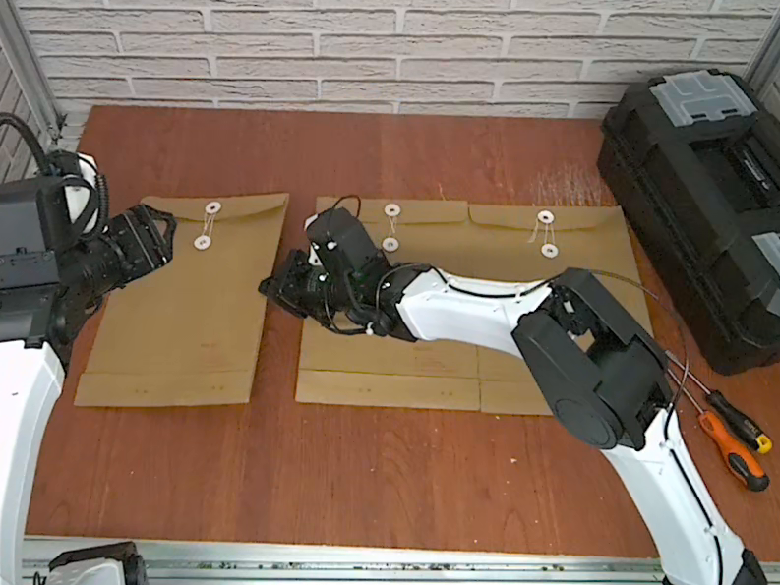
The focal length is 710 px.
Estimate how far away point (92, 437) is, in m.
0.898
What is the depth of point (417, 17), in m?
1.109
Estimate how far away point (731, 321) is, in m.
0.865
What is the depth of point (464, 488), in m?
0.852
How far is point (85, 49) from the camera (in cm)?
116.5
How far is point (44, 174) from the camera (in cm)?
66.8
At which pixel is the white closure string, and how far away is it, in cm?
(544, 218), 109.6 cm
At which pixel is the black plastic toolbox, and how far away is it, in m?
(704, 181), 0.939 m
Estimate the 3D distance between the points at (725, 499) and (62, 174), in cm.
83.6
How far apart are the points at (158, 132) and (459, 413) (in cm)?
68.0
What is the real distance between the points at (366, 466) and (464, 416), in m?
0.139
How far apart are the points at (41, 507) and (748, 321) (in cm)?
86.5
